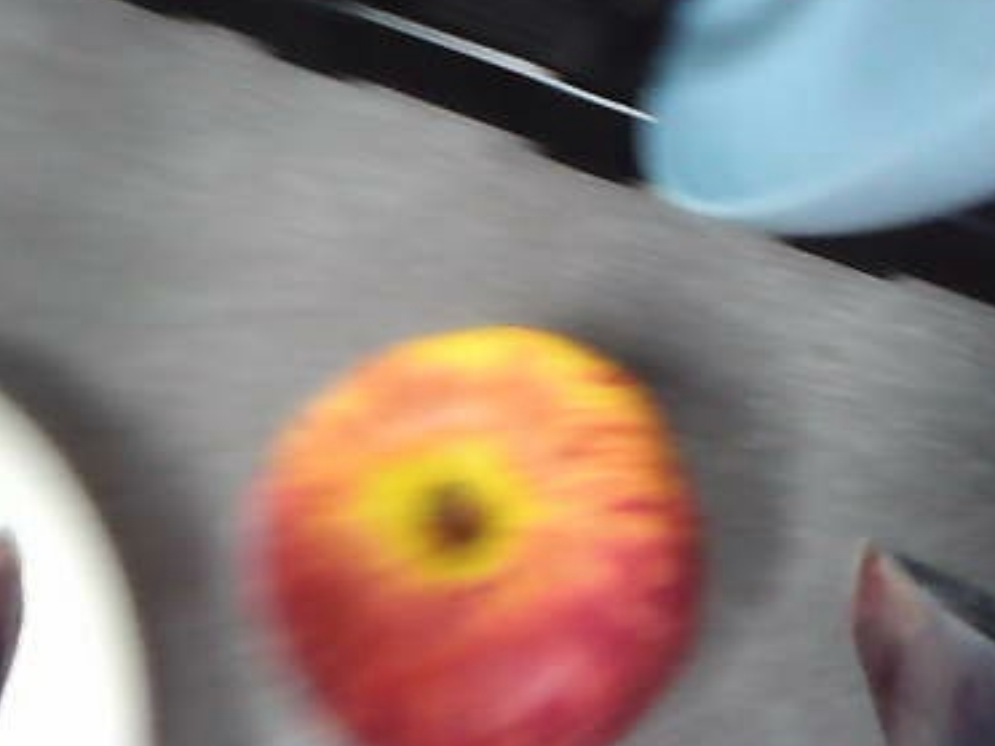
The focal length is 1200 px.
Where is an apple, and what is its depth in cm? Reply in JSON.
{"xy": [480, 565], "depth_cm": 16.8}
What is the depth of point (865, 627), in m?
0.13
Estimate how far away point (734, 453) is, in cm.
23.3
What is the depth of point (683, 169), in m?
0.21
